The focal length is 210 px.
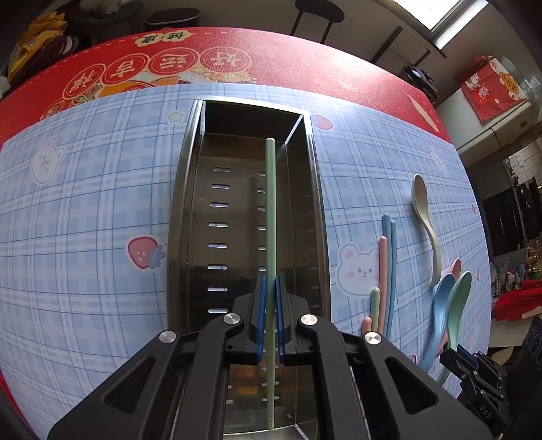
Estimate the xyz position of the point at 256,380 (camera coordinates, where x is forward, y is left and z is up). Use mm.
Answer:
(129, 10, -121)

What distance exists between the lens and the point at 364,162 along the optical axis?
0.721ft

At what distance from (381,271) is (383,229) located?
0.05 m

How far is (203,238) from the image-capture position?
14.9cm

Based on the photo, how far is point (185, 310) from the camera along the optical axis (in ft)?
0.42

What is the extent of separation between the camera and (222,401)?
45 mm

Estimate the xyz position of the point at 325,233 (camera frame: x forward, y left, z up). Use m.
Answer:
(0.132, -0.036, -0.005)

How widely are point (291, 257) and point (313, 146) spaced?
0.09m

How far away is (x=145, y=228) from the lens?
0.454ft

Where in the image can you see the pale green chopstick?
(270, 216)

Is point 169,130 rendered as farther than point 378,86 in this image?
No

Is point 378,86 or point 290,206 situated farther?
point 378,86

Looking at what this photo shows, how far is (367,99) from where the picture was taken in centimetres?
27.3

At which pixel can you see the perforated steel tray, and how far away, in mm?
(176, 216), 110 mm

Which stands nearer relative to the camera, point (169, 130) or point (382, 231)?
point (169, 130)

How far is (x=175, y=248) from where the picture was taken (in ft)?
0.34

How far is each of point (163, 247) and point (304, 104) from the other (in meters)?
0.22

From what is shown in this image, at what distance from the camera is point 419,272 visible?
0.667 ft

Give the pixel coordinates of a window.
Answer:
(451, 18)

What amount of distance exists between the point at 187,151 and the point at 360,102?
0.28m
